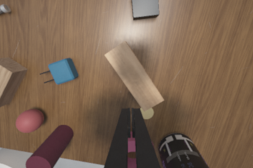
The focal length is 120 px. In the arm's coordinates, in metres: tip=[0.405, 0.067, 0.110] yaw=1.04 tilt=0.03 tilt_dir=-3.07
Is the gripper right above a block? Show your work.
Block: at (134, 76)
Going straight down, the gripper lands at: (131, 85)
Error right in the image: about 0.004 m
Error up in the image: about 0.023 m
Image right, in the arm's axes = (cos(yaw), sin(yaw)) = (cos(1.04), sin(1.04)) = (0.506, 0.862)
Image up, in the arm's axes = (-sin(yaw), cos(yaw)) = (-0.862, 0.506)
Move = error right * image right + error up * image up = 0.004 * (0.506, 0.862) + 0.023 * (-0.862, 0.506) = (-0.018, 0.015) m
Target = tip + move = (0.405, 0.067) + (-0.018, 0.015) = (0.387, 0.082) m
Length of the move = sqrt((-0.018)^2 + 0.015^2) = 0.023 m
Lined up (within 0.02 m)? 0.023 >= 0.02, so no
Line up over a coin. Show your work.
Coin: at (147, 114)
Going straight down, the gripper lands at: (131, 85)
Error right in the image: about 0.023 m
Error up in the image: about -0.043 m
Image right, in the arm's axes = (cos(yaw), sin(yaw)) = (cos(1.04), sin(1.04)) = (0.506, 0.862)
Image up, in the arm's axes = (-sin(yaw), cos(yaw)) = (-0.862, 0.506)
Move = error right * image right + error up * image up = 0.023 * (0.506, 0.862) + (-0.043) * (-0.862, 0.506) = (0.049, -0.002) m
Target = tip + move = (0.405, 0.067) + (0.049, -0.002) = (0.454, 0.065) m
Length of the move = sqrt(0.049^2 + (-0.002)^2) = 0.049 m
Already lined up (within 0.02 m)? 0.049 >= 0.02, so no
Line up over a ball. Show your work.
Ball: at (30, 120)
Going straight down, the gripper lands at: (131, 85)
Error right in the image: about -0.134 m
Error up in the image: about -0.040 m
Image right, in the arm's axes = (cos(yaw), sin(yaw)) = (cos(1.04), sin(1.04)) = (0.506, 0.862)
Image up, in the arm's axes = (-sin(yaw), cos(yaw)) = (-0.862, 0.506)
Move = error right * image right + error up * image up = -0.134 * (0.506, 0.862) + (-0.040) * (-0.862, 0.506) = (-0.033, -0.136) m
Target = tip + move = (0.405, 0.067) + (-0.033, -0.136) = (0.372, -0.069) m
Length of the move = sqrt((-0.033)^2 + (-0.136)^2) = 0.140 m
Already lined up (within 0.02 m)? 0.140 >= 0.02, so no
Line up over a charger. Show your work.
Charger: at (62, 71)
Going straight down, the gripper lands at: (131, 85)
Error right in the image: about -0.087 m
Error up in the image: about 0.026 m
Image right, in the arm's axes = (cos(yaw), sin(yaw)) = (cos(1.04), sin(1.04)) = (0.506, 0.862)
Image up, in the arm's axes = (-sin(yaw), cos(yaw)) = (-0.862, 0.506)
Move = error right * image right + error up * image up = -0.087 * (0.506, 0.862) + 0.026 * (-0.862, 0.506) = (-0.066, -0.062) m
Target = tip + move = (0.405, 0.067) + (-0.066, -0.062) = (0.339, 0.005) m
Length of the move = sqrt((-0.066)^2 + (-0.062)^2) = 0.091 m
Already lined up (within 0.02 m)? 0.091 >= 0.02, so no
